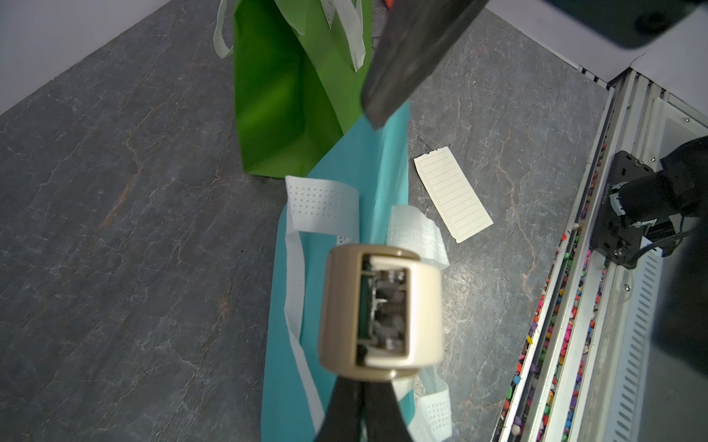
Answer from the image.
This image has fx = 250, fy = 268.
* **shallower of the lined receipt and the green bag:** The green bag
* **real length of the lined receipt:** 132 mm
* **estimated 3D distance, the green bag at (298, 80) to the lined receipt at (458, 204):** 269 mm
